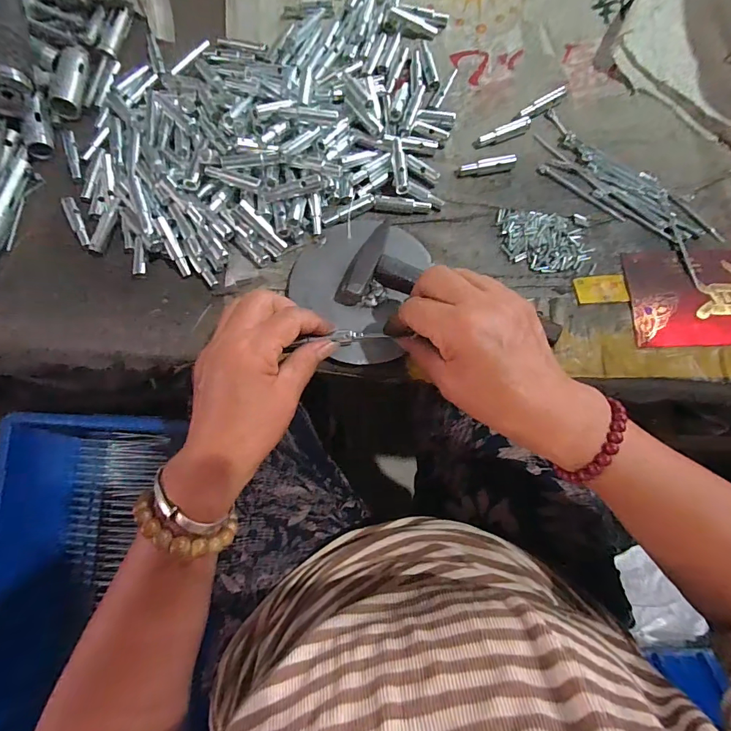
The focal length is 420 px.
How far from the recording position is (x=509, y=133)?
388 millimetres

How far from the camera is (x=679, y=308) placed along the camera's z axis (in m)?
0.354

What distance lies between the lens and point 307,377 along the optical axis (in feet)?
1.016

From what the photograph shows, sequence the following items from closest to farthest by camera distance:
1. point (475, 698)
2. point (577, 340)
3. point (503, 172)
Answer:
point (475, 698) → point (577, 340) → point (503, 172)

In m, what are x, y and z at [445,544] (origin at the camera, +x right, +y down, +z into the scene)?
(0.075, 0.169, 0.393)

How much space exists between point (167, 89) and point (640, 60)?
0.452 m

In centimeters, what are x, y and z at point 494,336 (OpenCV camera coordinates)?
(7.9, -1.8, 25.4)

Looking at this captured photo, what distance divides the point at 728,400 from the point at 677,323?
7.5 centimetres

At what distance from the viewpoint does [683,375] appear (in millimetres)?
344

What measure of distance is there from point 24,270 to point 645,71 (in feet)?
1.993

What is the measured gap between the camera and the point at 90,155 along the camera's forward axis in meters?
0.387

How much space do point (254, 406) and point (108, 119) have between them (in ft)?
1.071

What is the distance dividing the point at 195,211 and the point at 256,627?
387 millimetres

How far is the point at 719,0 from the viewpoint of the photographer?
1.399 ft

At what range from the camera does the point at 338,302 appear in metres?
0.349

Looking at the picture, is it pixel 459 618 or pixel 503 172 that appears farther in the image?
pixel 503 172

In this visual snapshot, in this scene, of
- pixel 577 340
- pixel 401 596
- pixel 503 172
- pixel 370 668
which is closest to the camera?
pixel 370 668

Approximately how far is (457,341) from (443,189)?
7.42 inches

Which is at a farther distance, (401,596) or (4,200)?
(4,200)

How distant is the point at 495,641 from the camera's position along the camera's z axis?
0.253 m

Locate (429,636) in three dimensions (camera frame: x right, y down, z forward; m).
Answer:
(0.041, 0.174, 0.267)

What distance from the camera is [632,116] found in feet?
1.306
